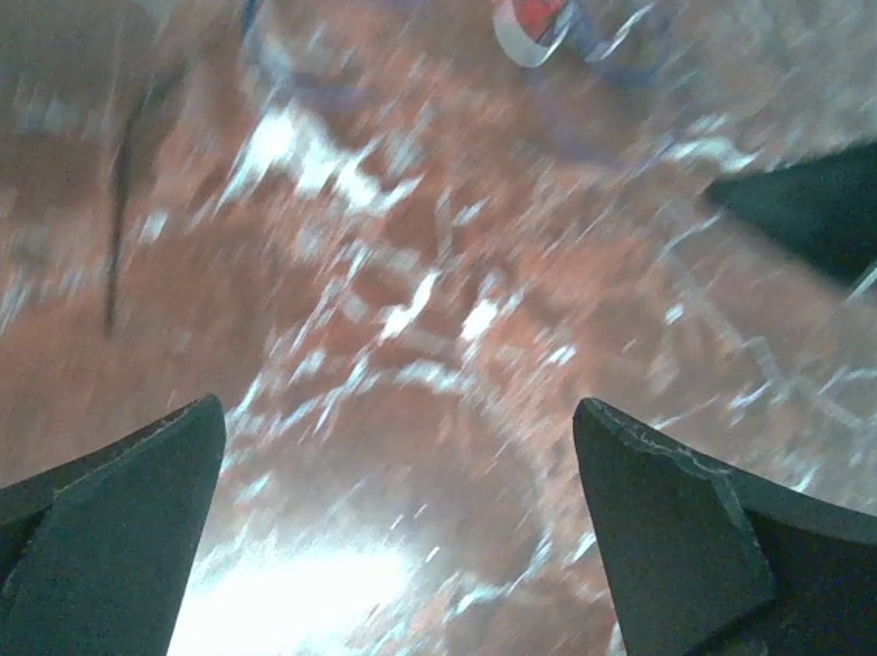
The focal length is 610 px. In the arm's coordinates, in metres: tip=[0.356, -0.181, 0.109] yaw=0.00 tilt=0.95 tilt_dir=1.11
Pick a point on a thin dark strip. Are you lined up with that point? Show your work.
Thin dark strip: at (120, 191)
Going straight down, the gripper lands at: (230, 360)
Offset right in the picture ≈ -0.041 m
Offset up in the picture ≈ 0.067 m
Picture right, in the arm's axes = (cos(yaw), sin(yaw)) = (cos(0.00), sin(0.00)) = (1.000, 0.000)
Picture up, in the arm's axes = (-sin(yaw), cos(yaw)) = (0.000, 1.000)
Move = offset right × picture right + offset up × picture up = -0.041 × (1.000, 0.000) + 0.067 × (0.000, 1.000) = (-0.041, 0.067) m
New position = tip + move = (0.356, -0.181) + (-0.041, 0.067) = (0.315, -0.114) m
Length of the move = √((-0.041)² + 0.067²) = 0.079 m
Lined up (within 0.02 m)? 0.079 ≥ 0.02, so no
